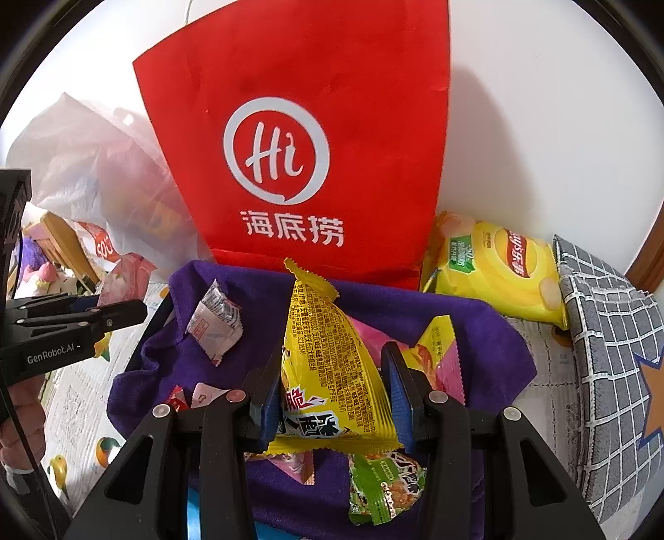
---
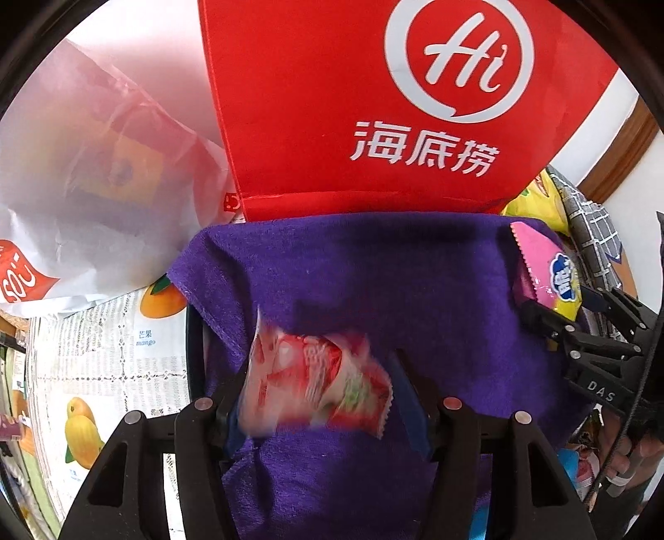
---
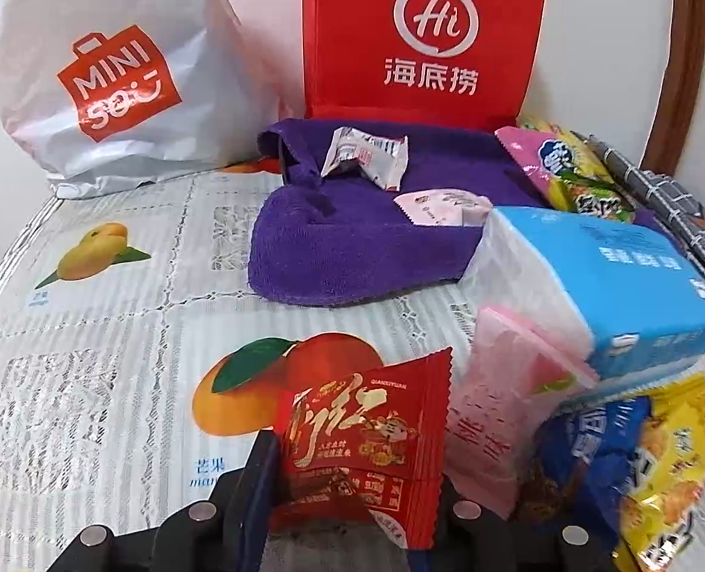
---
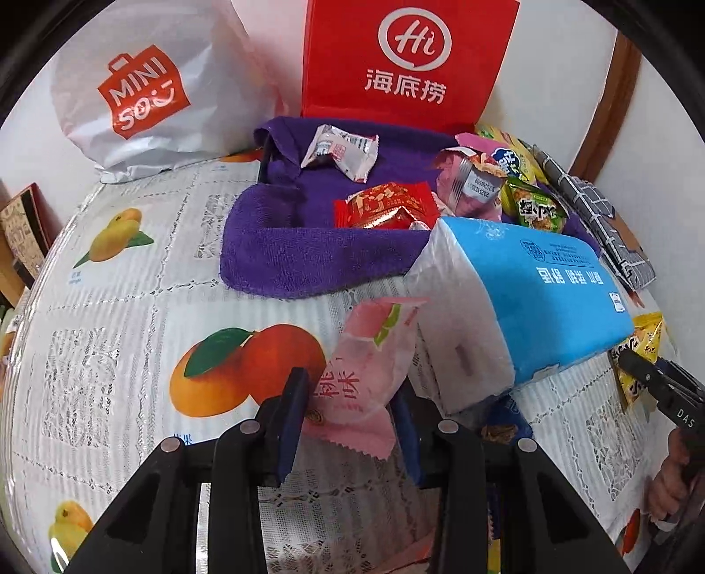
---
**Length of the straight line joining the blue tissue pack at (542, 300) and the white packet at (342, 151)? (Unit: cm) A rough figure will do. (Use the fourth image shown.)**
20 centimeters

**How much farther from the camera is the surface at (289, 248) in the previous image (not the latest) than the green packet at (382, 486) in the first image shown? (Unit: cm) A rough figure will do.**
6 centimeters

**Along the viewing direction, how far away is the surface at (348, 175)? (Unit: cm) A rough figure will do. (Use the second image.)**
14 centimeters

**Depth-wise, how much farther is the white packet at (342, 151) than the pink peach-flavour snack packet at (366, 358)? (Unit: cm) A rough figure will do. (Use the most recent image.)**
12 centimeters

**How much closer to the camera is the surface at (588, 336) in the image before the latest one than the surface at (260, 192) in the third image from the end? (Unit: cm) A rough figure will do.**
3 centimeters

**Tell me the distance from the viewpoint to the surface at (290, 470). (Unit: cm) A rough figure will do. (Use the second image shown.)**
12 centimeters

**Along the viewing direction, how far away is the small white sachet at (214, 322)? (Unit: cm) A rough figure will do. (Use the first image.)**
22 centimeters

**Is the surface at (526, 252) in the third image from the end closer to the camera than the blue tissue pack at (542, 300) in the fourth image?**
no

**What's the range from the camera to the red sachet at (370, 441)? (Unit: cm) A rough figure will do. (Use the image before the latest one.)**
8 centimeters

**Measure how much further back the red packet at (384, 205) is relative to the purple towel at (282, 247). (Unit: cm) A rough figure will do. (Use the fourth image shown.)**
3 centimeters

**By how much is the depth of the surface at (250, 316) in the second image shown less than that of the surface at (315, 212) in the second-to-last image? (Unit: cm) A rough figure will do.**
5 centimeters

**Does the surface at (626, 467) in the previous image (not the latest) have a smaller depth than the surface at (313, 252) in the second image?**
yes

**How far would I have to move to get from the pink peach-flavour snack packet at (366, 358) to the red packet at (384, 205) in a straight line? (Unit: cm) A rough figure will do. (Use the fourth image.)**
11 centimeters

